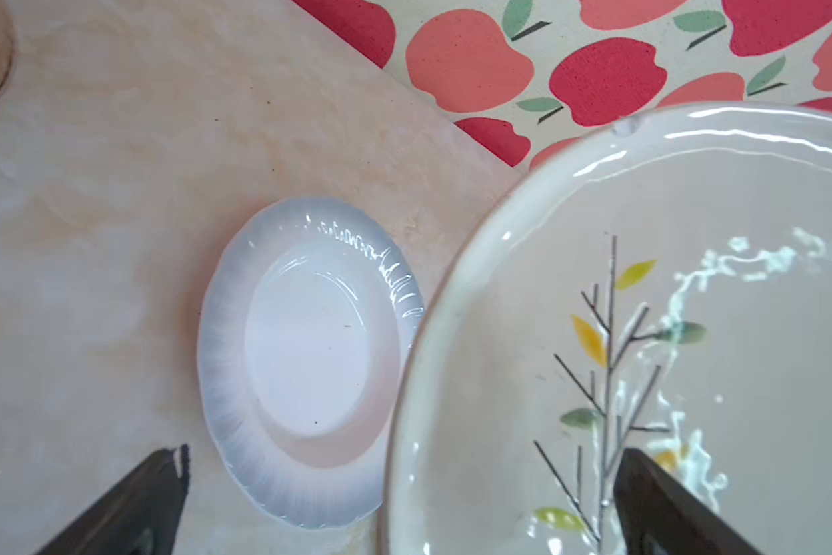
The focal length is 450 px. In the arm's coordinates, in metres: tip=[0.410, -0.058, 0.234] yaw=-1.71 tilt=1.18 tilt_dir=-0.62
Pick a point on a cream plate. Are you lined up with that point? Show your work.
Cream plate: at (769, 241)
Going straight down, the gripper lands at: (74, 471)
Error right in the image ≈ 0.087 m
Error up in the image ≈ 0.057 m
Image right, in the arm's axes = (cos(yaw), sin(yaw)) = (cos(-1.71), sin(-1.71)) = (-0.139, -0.990)
Image up, in the arm's axes = (-sin(yaw), cos(yaw)) = (0.990, -0.139)
Move = error right · image right + error up · image up = 0.087 · (-0.139, -0.990) + 0.057 · (0.990, -0.139) = (0.044, -0.094) m
Target = tip + move = (0.410, -0.058) + (0.044, -0.094) = (0.454, -0.152) m
Distance to move = √(0.044² + (-0.094)²) = 0.104 m
Lined up (within 0.02 m)? 0.104 ≥ 0.02, so no
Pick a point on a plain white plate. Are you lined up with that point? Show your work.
Plain white plate: at (311, 304)
Going straight down, the gripper lands at: (74, 471)
Error right in the image ≈ 0.129 m
Error up in the image ≈ 0.109 m
Image right, in the arm's axes = (cos(yaw), sin(yaw)) = (cos(-1.71), sin(-1.71)) = (-0.139, -0.990)
Image up, in the arm's axes = (-sin(yaw), cos(yaw)) = (0.990, -0.139)
Move = error right · image right + error up · image up = 0.129 · (-0.139, -0.990) + 0.109 · (0.990, -0.139) = (0.090, -0.143) m
Target = tip + move = (0.410, -0.058) + (0.090, -0.143) = (0.500, -0.201) m
Distance to move = √(0.090² + (-0.143)²) = 0.169 m
Lined up (within 0.02 m)? 0.169 ≥ 0.02, so no
